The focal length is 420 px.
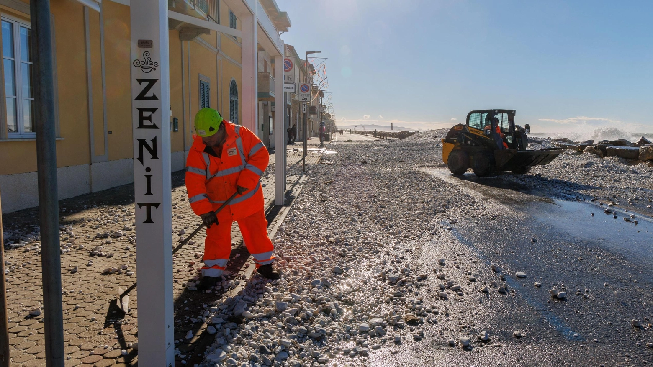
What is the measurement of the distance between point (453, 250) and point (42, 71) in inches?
204

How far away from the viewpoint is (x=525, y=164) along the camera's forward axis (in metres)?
13.5

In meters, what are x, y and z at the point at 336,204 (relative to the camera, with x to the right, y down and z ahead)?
(0.21, 0.45, 9.05)

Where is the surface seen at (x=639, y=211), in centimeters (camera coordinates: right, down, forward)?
(648, 57, 876)

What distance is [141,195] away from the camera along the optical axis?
2.56m

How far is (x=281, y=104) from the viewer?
8.52 meters

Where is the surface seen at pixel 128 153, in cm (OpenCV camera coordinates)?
(-453, -69, 967)

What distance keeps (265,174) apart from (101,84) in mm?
5759

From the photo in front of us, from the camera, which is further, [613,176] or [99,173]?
[613,176]

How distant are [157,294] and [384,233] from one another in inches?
176

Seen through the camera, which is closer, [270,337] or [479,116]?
[270,337]

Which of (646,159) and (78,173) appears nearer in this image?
(78,173)

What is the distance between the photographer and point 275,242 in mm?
5805

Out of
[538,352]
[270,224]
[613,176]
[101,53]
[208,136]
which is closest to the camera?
[538,352]

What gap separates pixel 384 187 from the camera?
38.2ft

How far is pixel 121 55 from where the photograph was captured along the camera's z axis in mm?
9141

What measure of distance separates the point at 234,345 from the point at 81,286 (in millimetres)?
1921

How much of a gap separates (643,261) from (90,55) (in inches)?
382

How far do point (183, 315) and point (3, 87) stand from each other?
5.24 m

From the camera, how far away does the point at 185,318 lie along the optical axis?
11.6 ft

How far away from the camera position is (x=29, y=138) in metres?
6.87

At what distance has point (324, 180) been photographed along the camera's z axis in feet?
41.9

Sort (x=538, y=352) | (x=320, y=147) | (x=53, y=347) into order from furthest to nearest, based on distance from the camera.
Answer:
(x=320, y=147) → (x=538, y=352) → (x=53, y=347)
